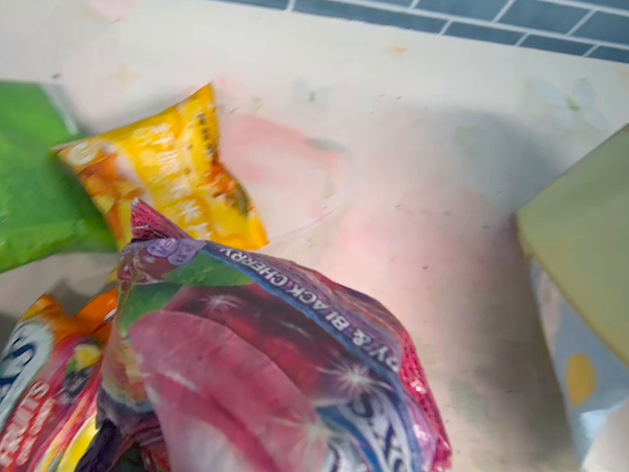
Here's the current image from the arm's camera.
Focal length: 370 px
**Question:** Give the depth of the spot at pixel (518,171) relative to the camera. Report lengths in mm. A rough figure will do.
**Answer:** 475

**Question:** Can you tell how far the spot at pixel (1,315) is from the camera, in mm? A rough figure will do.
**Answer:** 226

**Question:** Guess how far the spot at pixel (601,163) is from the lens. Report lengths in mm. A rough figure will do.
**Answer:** 348

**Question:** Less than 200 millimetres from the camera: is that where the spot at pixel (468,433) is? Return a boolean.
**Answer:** False

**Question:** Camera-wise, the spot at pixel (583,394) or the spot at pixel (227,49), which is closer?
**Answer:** spot at pixel (583,394)

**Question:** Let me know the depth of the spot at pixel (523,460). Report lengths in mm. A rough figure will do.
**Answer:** 330

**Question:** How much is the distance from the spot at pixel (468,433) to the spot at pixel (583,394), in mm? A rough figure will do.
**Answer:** 99

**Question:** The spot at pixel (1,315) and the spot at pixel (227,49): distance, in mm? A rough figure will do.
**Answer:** 316

